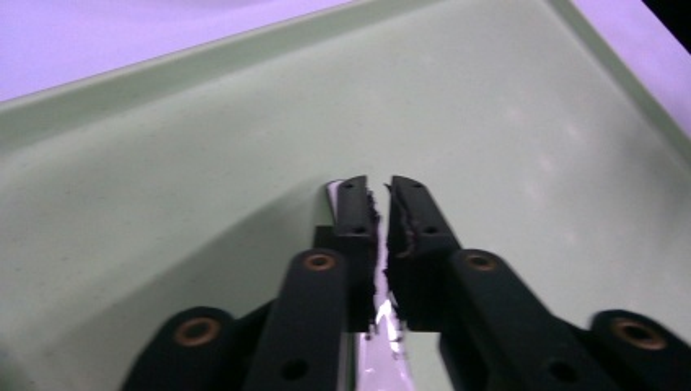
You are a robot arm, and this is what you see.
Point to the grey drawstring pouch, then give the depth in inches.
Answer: There isn't a grey drawstring pouch in this view.
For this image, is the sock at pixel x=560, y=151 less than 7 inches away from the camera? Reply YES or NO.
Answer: I can't spot any sock.
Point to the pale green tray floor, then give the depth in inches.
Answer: x=165, y=163, 4.5 inches
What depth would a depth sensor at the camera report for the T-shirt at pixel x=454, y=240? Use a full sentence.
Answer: No T-shirt in view, so I can't say.
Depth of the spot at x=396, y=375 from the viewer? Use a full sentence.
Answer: The distance between the lens and the spot at x=396, y=375 is 3.8 inches.
